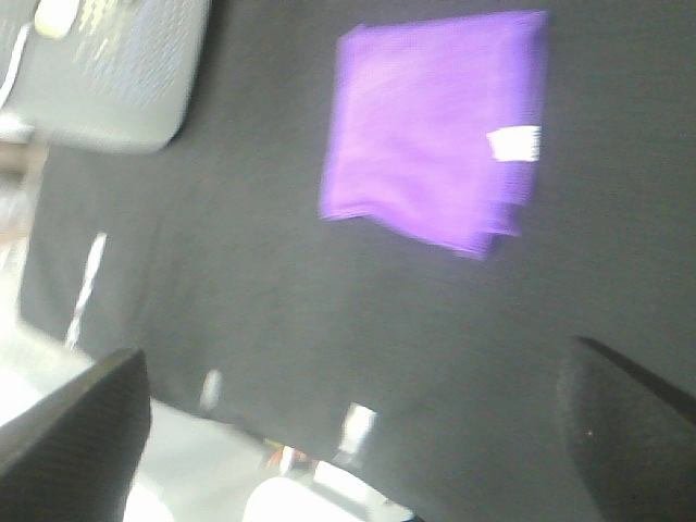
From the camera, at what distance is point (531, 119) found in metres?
0.390

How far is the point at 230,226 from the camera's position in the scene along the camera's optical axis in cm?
54.6

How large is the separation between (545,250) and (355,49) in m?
0.237

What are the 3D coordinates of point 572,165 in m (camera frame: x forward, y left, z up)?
(0.380, -0.156, 0.053)

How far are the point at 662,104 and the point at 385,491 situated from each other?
0.346m

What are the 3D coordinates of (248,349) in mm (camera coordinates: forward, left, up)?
(527, 97, -104)

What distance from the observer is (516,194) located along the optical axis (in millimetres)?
393

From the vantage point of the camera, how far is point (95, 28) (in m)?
0.556

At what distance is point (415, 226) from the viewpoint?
432 mm

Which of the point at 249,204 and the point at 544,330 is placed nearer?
the point at 544,330

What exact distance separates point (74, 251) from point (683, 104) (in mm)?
654

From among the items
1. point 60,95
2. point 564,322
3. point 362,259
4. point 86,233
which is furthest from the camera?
point 86,233

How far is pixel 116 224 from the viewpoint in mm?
640

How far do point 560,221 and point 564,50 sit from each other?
121 mm

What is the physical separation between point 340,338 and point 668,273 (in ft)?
0.817

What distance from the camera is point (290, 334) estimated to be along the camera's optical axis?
0.497 m

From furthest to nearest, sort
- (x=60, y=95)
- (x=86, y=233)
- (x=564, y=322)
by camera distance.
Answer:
(x=86, y=233) > (x=60, y=95) > (x=564, y=322)

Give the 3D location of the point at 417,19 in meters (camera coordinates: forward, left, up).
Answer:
(0.448, -0.056, 0.183)

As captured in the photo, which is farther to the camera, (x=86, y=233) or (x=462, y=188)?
(x=86, y=233)

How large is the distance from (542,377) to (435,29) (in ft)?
0.906

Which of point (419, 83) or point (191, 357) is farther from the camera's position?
point (191, 357)

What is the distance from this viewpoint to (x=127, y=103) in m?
0.582

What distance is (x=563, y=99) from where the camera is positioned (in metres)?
0.386
